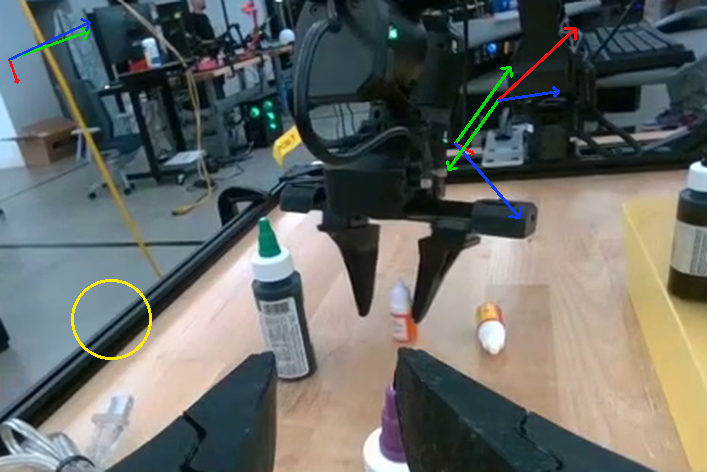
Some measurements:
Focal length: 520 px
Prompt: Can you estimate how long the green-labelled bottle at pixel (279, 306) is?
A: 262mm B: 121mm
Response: B

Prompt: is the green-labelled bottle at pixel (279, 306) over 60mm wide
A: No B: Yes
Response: A

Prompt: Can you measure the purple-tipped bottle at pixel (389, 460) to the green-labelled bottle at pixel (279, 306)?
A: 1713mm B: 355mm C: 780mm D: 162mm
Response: D

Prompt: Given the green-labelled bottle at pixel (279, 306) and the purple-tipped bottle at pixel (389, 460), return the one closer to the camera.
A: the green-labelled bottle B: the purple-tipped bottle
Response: B

